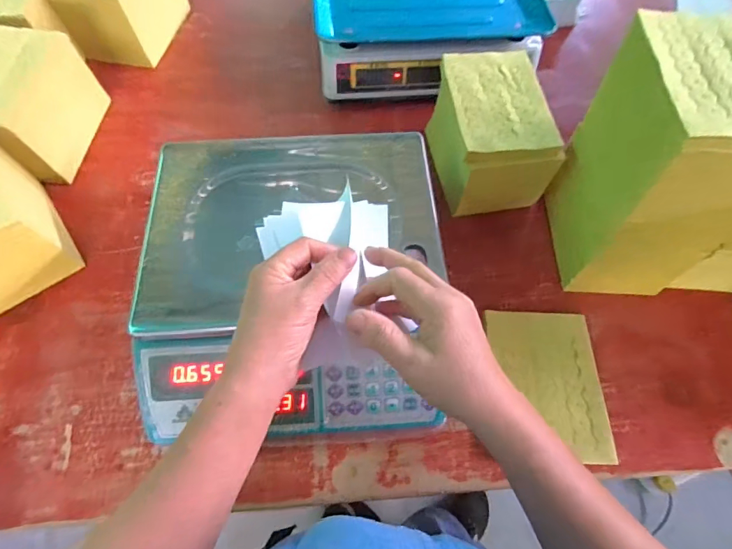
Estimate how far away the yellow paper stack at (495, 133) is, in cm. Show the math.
Opposite edges: (495, 52), (495, 211)
Actual span ≈ 20.4 cm
Span in the image = 211 − 52 = 159 px
Focal length ≈ 420 px
Depth = focal length × actual span / span in the image = 420 × 20.4 / 159 = 53.9 cm
